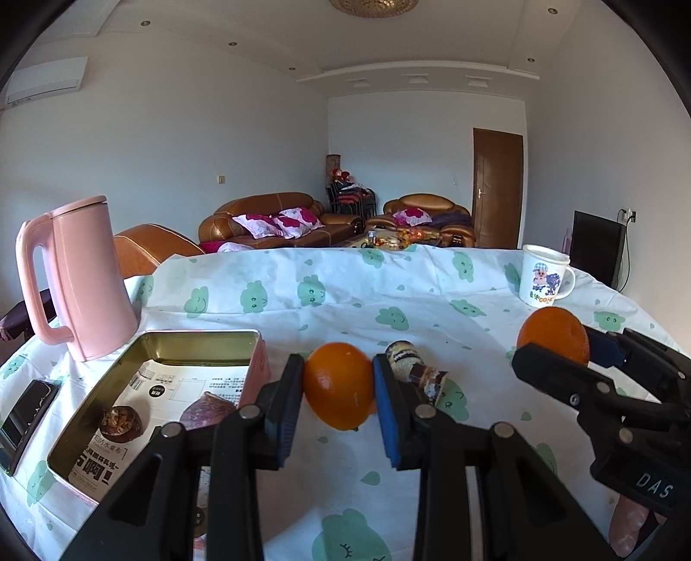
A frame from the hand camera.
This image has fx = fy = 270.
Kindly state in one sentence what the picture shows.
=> The picture shows black grippers handling orange fruit above a cloth-covered table in a living room.
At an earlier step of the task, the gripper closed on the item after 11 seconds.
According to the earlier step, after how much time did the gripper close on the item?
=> After 11 seconds.
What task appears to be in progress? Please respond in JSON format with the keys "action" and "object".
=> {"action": "grasping with a gripper", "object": "orange fruit"}
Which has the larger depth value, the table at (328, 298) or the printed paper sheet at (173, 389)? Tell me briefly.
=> The table lies farther out.
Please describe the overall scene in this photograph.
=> The photograph shows a living room seen from behind a table covered with a white cloth bearing a green cartoon pattern. On the table are a pink pitcher, an open tin holding printed paper and a few dark items, a phone, a white mug and some round orange fruit, with black grippers in the foreground. Brown sofas with pink and white cushions and a brown door are visible in the background.
